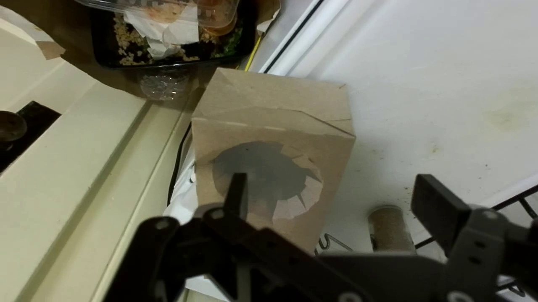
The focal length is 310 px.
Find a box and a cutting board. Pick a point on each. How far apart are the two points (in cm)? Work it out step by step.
Box: at (275, 128), depth ≈ 19.7 cm
Cutting board: at (436, 100), depth ≈ 25.8 cm
Gap across the image ≈ 13.9 cm
Depth gap = 25.8 − 19.7 = 6.1 cm
Straight-line distance = √(gap across the image² + depth gap²) = √(13.9² + 6.1²) = 15.2 cm
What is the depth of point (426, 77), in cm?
24.5
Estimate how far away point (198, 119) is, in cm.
19.4
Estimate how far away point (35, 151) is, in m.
0.391
